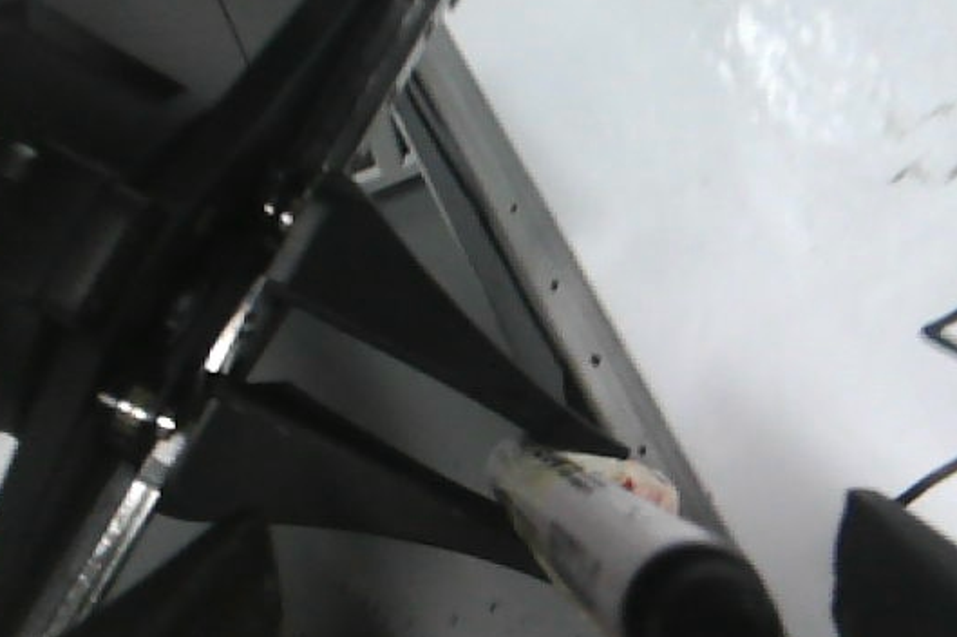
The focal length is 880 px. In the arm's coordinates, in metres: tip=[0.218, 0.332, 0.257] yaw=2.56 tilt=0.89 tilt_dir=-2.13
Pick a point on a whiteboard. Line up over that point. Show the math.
Whiteboard: at (800, 129)
Going straight down, the gripper lands at: (565, 563)
Offset right in the picture ≈ 0.065 m
Offset up in the picture ≈ 0.132 m
Picture right, in the arm's axes = (cos(yaw), sin(yaw)) = (cos(2.56), sin(2.56)) = (-0.836, 0.549)
Picture up, in the arm's axes = (-sin(yaw), cos(yaw)) = (-0.549, -0.836)
Move = offset right × picture right + offset up × picture up = 0.065 × (-0.836, 0.549) + 0.132 × (-0.549, -0.836) = (-0.127, -0.075) m
Goal = tip + move = (0.218, 0.332) + (-0.127, -0.075) = (0.091, 0.257) m
Distance to move = √((-0.127)² + (-0.075)²) = 0.147 m
Lined up before the move (within 0.02 m)? 0.147 ≥ 0.02, so no
